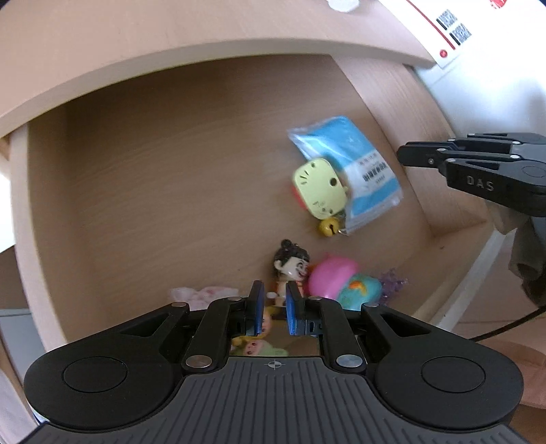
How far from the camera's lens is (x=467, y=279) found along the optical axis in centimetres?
18.2

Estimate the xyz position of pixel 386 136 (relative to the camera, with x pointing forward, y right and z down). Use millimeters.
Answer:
(322, 158, -119)

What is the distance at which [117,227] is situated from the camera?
18.7cm

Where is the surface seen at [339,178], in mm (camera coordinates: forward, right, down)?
(239, 63, -41)

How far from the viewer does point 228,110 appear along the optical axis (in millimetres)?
251

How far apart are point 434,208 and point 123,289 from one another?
0.366 meters

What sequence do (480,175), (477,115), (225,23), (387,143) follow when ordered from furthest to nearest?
(387,143) → (477,115) → (225,23) → (480,175)

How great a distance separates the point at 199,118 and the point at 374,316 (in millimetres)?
236

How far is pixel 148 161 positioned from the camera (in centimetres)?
20.9

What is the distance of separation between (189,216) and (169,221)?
18 millimetres

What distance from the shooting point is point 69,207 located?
171mm

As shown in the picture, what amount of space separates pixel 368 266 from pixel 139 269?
0.229 meters

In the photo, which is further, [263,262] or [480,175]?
[263,262]

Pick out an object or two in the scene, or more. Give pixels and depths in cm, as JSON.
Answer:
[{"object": "blue packet", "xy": [345, 164], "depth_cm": 23.9}, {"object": "yellow tag", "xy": [319, 188], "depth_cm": 23.0}, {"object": "open wooden drawer", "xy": [136, 178], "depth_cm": 20.2}]

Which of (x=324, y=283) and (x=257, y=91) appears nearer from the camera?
(x=324, y=283)

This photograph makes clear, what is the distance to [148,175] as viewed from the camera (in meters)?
0.207

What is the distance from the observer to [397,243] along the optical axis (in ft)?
0.939

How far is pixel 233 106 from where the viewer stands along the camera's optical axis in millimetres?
254
